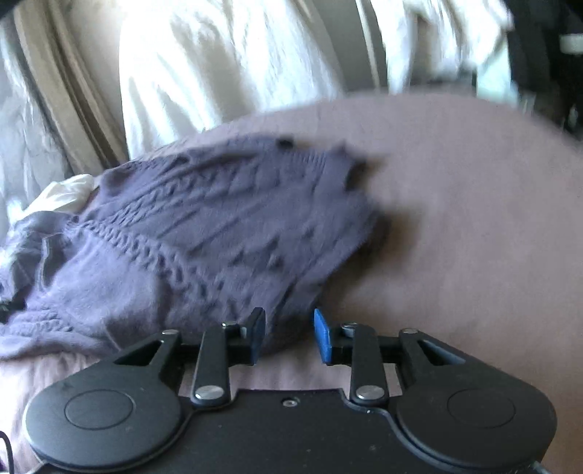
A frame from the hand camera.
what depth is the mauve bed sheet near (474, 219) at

That's 21.5 cm.

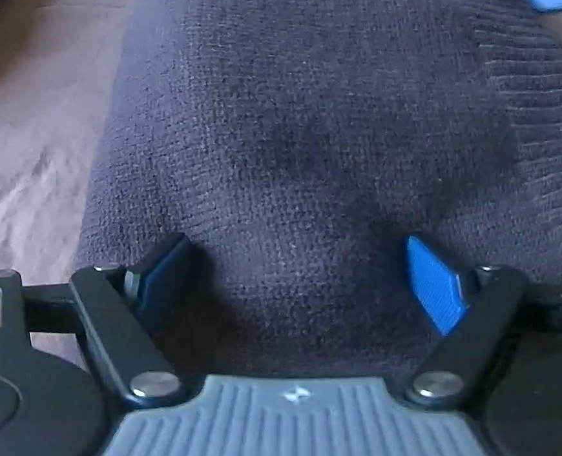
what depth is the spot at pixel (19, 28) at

That's 28.9 cm.

